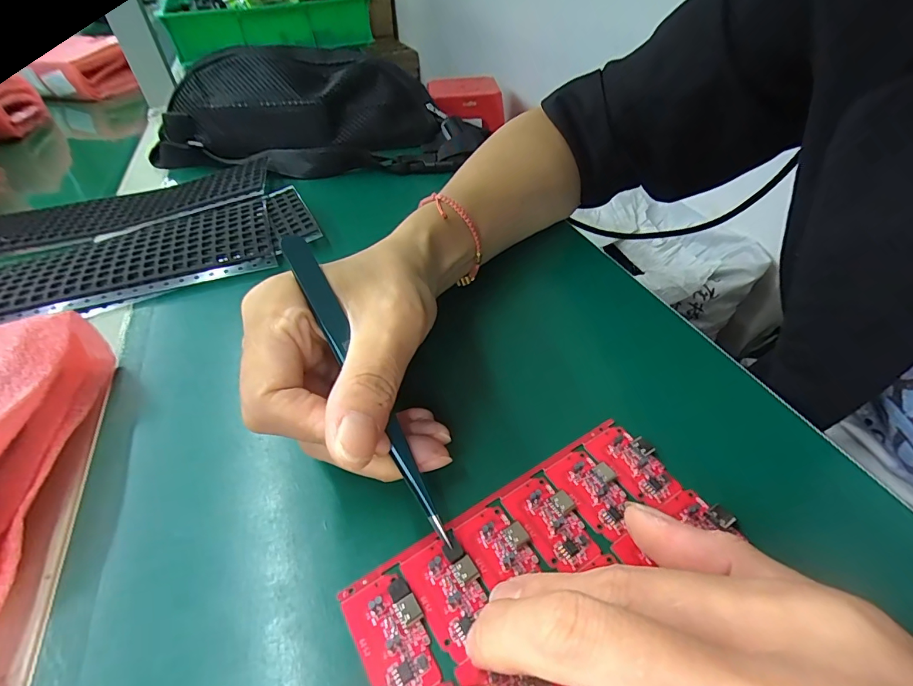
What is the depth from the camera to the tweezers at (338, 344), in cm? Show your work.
Edges: (289, 236), (447, 549)
Actual size parallel to the image plane ≈ 13.0 cm
Size in the image = √((447 - 289)² + (549 - 236)²) = 351 px
Focal length ≈ 440 px
Distance = focal length × actual size / size in the image = 440 × 13.0 / 351 = 16.3 cm
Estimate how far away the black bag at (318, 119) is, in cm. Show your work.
Edges: (163, 113), (491, 132)
Actual size parallel to the image plane ≈ 32.5 cm
Size in the image = √((491 - 163)² + (132 - 113)²) = 329 px
Distance = focal length × actual size / size in the image = 440 × 32.5 / 329 = 43.5 cm
